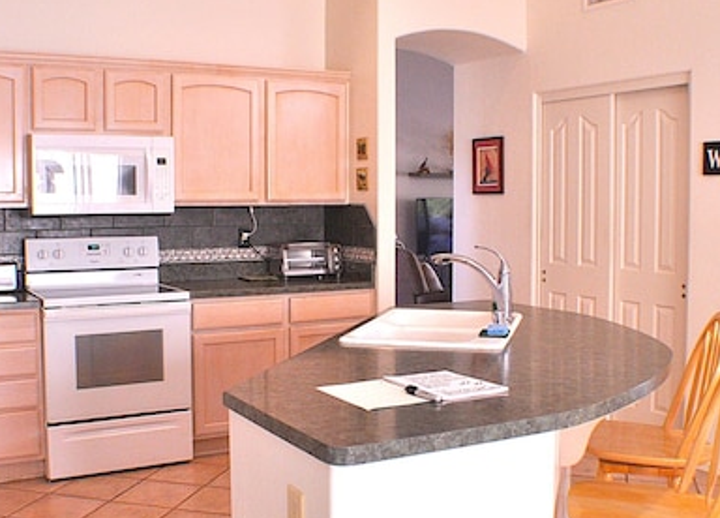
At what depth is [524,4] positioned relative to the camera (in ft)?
17.2

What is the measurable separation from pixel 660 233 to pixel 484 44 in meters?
1.63

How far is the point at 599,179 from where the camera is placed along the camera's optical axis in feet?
16.1

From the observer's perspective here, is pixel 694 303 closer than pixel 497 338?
No

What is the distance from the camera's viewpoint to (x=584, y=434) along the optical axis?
7.77 feet

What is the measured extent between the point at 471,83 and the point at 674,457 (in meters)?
3.59

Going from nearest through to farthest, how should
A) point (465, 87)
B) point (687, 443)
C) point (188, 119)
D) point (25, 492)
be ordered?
point (687, 443) < point (25, 492) < point (188, 119) < point (465, 87)

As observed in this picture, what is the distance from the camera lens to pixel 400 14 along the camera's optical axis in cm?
494

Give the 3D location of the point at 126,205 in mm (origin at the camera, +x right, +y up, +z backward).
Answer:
(-1237, 284, -4516)

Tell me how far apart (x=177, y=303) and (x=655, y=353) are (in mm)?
2509

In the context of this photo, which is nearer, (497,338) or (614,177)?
(497,338)

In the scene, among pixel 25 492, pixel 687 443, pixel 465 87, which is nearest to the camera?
pixel 687 443

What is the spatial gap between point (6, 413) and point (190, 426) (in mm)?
895

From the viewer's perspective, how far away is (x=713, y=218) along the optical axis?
4.24 m

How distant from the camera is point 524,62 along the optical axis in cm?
531

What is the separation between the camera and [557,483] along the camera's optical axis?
2.28m

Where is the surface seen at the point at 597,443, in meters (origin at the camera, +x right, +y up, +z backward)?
(0.77, -0.60, -2.83)

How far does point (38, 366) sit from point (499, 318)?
7.77 ft

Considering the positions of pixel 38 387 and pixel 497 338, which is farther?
pixel 38 387

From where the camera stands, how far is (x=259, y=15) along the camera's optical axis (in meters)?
5.27

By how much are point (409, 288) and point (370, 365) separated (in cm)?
580

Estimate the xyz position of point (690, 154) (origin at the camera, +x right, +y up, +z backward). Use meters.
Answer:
(1.65, 0.52, -4.33)

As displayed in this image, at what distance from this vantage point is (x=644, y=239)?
472 centimetres
